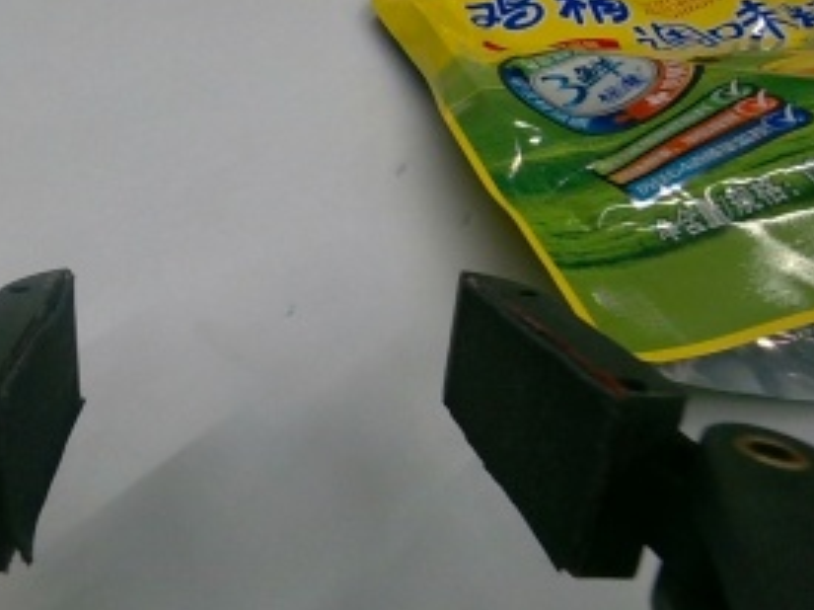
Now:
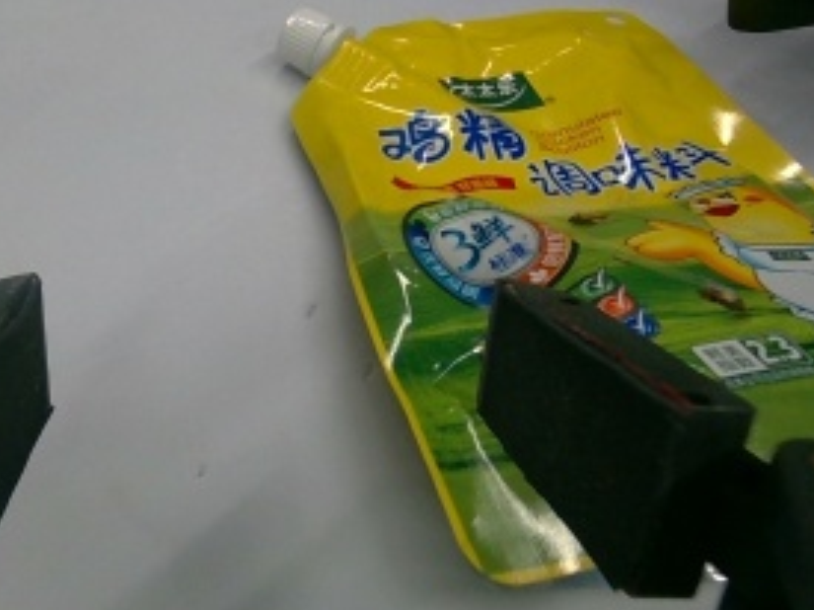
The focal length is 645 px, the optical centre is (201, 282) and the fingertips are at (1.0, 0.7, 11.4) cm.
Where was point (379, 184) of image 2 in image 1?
[469, 45]
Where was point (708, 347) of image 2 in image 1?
out of view
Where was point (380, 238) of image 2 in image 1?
[475, 80]
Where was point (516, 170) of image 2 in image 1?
[619, 32]
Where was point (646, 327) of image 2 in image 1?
[798, 117]
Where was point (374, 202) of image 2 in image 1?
[466, 54]
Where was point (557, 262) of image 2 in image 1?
[679, 83]
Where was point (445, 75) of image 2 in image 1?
out of view
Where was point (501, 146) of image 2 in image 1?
[601, 11]
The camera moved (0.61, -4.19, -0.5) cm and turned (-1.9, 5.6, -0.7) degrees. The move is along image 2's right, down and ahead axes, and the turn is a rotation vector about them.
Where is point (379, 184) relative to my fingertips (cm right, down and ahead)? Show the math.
Match in image 1: (469, 45)
Lens distortion: small
With the camera's turn undone = (469, 45) rotated by (1.9, -5.6, 0.7) degrees = (403, 32)
Parallax in y = 32 − 184 = -152 px
Pixels from centre = 32 − 282 = -250 px
Depth = (focal length × move down − pixels from centre × move ahead) / parallax = (645 × (-4.19) − (-250) × (-0.5)) / (-152) = (-2702.55 − 125) / (-152) = -2827.55 / (-152) = 18.6 cm
Right of the camera = (x − centre x) × depth / focal length = (379 − 201) × 18.6 / 645 = 5.1 cm
Down from the camera = (y − centre y) × depth / focal length = (184 − 282) × 18.6 / 645 = -2.8 cm
From the fingertips = (right, down, depth) − fingertips = (5.1, -2.8, 18.6) − (1.0, 0.7, 11.4) = (4.1, -3.5, 7.2) cm
Between the fingers? no
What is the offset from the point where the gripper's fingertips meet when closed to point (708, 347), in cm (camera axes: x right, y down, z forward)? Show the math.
Match in image 1: out of view, so can't triangulate
Estimated depth ≈ 13.0 cm
Right of the camera = (x − centre x) × depth / focal length = (708 − 201) × 13.0 / 645 = 10.2 cm
Down from the camera = (y − centre y) × depth / focal length = (347 − 282) × 13.0 / 645 = 1.3 cm
From the fingertips = (right, down, depth) − fingertips = (10.2, 1.3, 13.0) − (1.0, 0.7, 11.4) = (9.2, 0.6, 1.6) cm
Between the fingers? no
